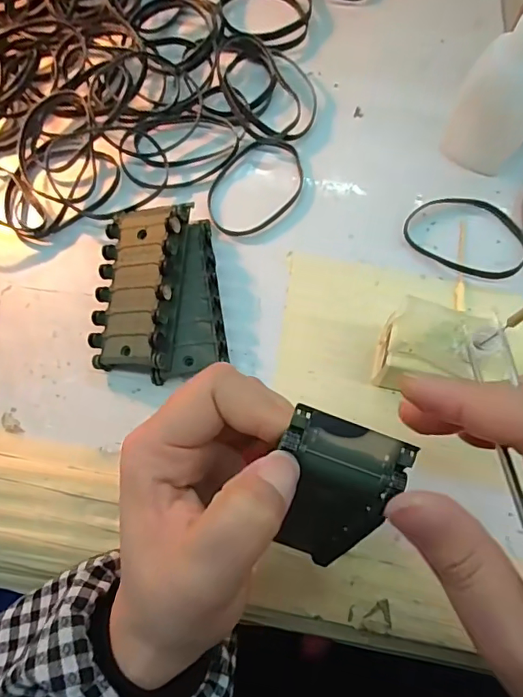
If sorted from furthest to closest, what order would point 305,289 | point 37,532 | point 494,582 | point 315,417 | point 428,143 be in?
point 428,143 > point 305,289 > point 37,532 > point 315,417 > point 494,582

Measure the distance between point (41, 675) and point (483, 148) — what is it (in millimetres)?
337

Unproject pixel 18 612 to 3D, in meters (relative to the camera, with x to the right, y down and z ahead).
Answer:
(-0.112, 0.121, 0.217)

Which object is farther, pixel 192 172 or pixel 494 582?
pixel 192 172

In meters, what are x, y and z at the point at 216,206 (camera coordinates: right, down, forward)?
(-0.027, -0.081, 0.319)

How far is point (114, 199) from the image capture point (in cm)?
32.6

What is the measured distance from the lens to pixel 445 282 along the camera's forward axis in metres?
0.297

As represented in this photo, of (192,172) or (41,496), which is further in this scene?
(192,172)

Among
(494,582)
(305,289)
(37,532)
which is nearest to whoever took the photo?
(494,582)

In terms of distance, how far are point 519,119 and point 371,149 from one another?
81 mm

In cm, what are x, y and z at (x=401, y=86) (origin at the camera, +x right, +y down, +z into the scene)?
(8.9, -16.1, 35.3)

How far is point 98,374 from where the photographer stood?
0.927 ft

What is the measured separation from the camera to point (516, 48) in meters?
0.269

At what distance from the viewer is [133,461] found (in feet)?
0.584

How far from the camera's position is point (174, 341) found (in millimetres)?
276

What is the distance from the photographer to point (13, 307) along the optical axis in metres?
0.301

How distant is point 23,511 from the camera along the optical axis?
248 millimetres

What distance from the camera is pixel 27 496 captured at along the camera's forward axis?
0.251 metres

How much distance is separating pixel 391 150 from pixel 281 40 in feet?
0.340

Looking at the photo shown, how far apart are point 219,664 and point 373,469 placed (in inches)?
5.11

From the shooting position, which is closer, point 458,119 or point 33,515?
point 33,515

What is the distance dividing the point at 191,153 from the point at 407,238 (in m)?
0.142

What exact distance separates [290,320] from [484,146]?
0.480 ft
